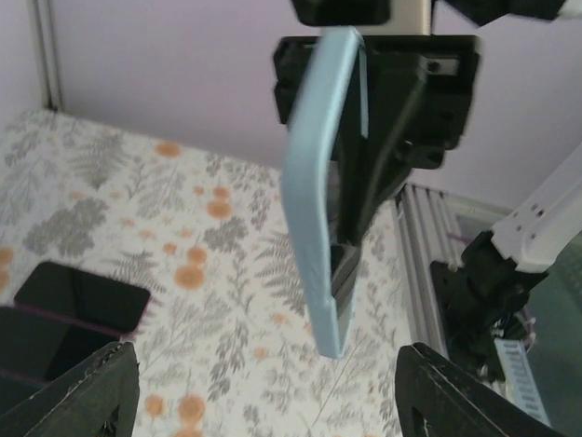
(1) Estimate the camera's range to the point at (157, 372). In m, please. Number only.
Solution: 0.438
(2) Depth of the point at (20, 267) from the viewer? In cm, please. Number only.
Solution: 47.9
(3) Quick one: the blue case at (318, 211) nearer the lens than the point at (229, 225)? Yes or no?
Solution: Yes
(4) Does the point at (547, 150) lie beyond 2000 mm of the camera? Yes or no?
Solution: No
